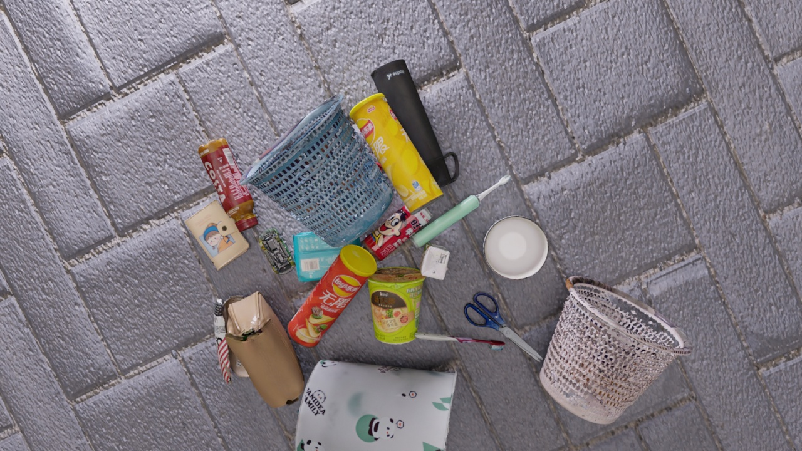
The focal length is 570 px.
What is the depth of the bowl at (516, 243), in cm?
106.3
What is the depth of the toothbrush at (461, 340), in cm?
107.7
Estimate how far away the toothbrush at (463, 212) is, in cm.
107.1
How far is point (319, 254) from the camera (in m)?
1.066
